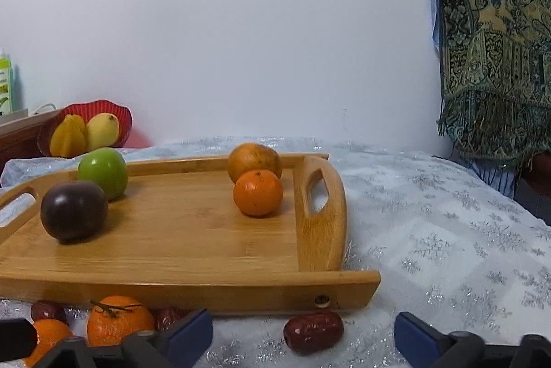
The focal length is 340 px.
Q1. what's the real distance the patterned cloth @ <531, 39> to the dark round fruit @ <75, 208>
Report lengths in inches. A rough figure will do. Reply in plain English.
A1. distance from the patterned cloth @ <531, 39> to the dark round fruit @ <75, 208> is roughly 35 inches

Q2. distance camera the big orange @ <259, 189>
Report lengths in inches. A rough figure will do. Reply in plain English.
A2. From where the picture was taken, the big orange @ <259, 189> is about 11 inches away.

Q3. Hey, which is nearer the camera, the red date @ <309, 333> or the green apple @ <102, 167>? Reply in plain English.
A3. Of the red date @ <309, 333> and the green apple @ <102, 167>, the camera is closer to the red date.

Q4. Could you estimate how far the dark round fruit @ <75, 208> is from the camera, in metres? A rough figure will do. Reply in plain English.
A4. From the lens, the dark round fruit @ <75, 208> is about 0.23 metres away.

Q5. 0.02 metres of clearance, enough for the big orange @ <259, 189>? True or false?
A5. false

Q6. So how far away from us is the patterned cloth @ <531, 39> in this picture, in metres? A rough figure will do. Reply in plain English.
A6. The z-distance from the camera to the patterned cloth @ <531, 39> is 0.56 metres.

